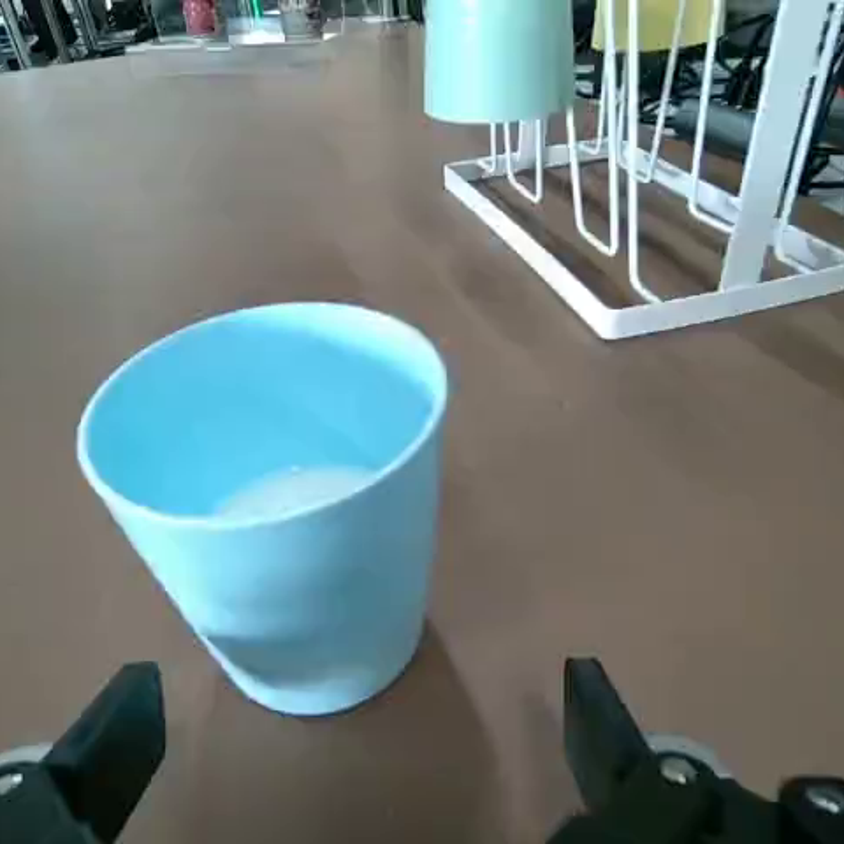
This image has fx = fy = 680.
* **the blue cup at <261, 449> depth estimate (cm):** 17.9
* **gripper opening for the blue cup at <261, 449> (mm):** 71
